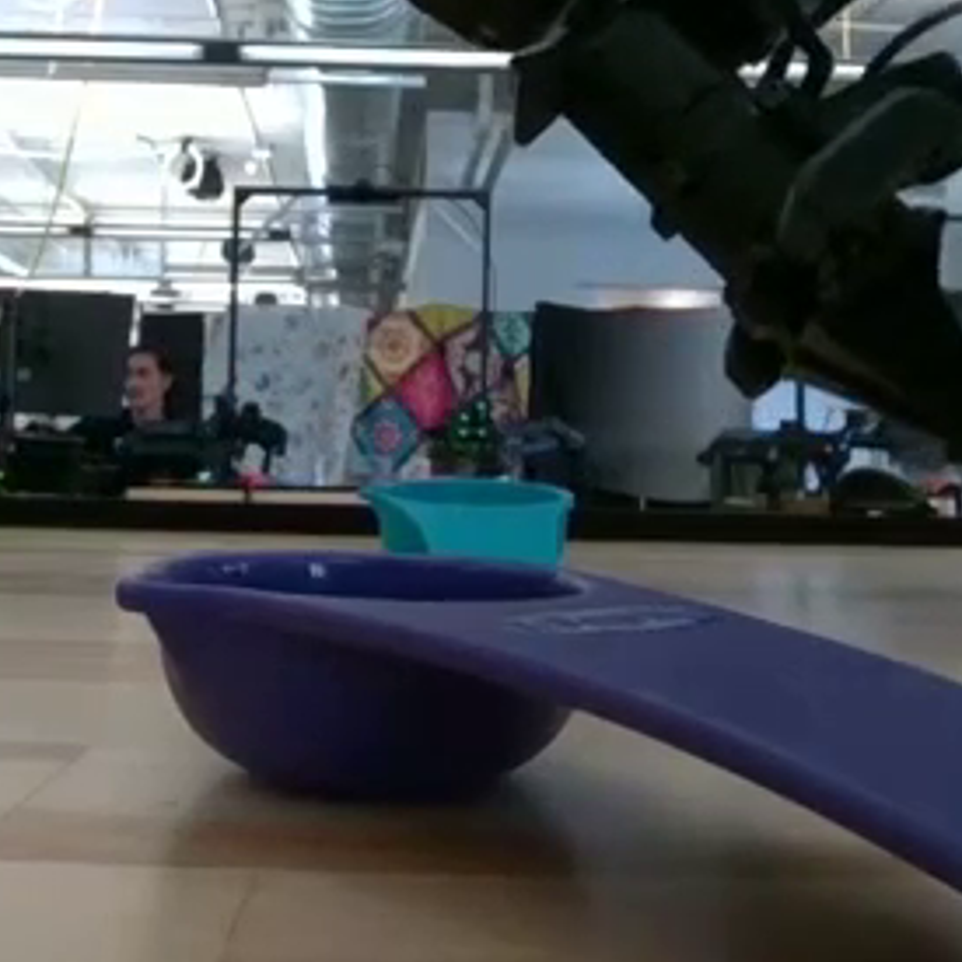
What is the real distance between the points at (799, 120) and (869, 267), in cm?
6.8
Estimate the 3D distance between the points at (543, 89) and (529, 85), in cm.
0.6
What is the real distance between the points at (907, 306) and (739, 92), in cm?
9.7
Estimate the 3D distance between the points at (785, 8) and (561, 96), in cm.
8.9
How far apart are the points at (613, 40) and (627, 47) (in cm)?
0.6
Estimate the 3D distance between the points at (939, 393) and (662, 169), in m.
0.12
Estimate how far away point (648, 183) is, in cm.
42.8
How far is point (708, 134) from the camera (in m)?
0.41
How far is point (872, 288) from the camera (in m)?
0.39
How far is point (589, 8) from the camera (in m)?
0.48
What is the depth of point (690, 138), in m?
0.41
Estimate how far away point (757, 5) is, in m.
0.43
